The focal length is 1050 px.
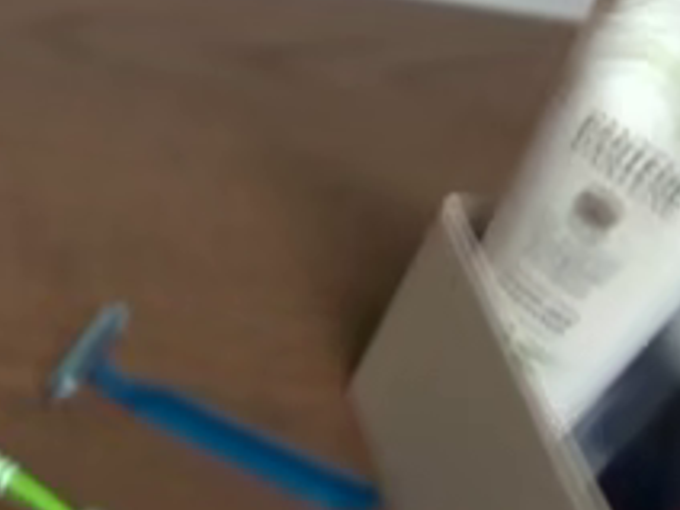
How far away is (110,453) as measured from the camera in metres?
0.336

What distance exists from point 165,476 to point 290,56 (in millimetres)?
298

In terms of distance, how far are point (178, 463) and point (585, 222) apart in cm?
14.8

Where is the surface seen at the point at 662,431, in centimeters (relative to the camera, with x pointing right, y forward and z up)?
(9.1, 32.5, -5.1)

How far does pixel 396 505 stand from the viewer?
0.353 m

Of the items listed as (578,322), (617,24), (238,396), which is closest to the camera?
(617,24)

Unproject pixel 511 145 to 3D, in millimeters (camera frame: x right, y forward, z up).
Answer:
(86, 570, 57)

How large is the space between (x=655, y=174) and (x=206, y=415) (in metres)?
0.162

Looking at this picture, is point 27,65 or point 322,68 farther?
point 322,68

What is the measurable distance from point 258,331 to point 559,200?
0.145 metres

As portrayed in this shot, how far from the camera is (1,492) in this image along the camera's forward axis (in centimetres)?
30.9

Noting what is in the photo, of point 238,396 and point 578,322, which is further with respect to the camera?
point 238,396

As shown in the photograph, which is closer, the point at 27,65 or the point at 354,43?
the point at 27,65

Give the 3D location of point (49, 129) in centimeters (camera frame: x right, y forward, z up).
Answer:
(-13.1, 45.5, 5.7)

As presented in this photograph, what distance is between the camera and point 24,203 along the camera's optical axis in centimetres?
41.3

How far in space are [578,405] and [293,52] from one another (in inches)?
12.27

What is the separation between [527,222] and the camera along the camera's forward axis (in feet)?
1.005

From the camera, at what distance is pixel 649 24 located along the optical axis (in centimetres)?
27.4

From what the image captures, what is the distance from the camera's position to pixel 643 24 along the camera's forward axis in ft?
0.904

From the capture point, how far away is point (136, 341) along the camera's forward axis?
0.377 m

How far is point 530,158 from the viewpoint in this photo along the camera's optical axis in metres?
0.307

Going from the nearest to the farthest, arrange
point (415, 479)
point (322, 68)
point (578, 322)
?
point (578, 322), point (415, 479), point (322, 68)
